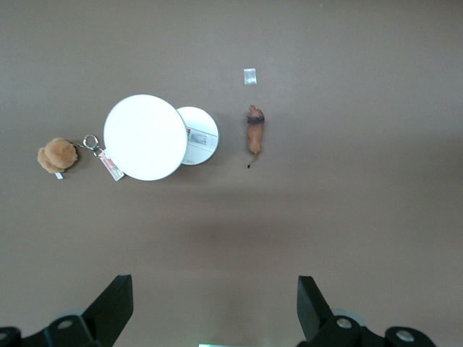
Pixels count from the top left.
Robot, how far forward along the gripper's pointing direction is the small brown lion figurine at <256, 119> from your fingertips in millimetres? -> That'd be 377 mm.
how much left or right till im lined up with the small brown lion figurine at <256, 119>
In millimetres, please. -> Roughly 52 mm right.
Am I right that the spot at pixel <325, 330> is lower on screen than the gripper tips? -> Yes.
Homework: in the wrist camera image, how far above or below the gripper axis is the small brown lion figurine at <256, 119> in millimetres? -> 137 mm up in the wrist view.
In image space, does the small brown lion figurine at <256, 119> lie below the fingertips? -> No.
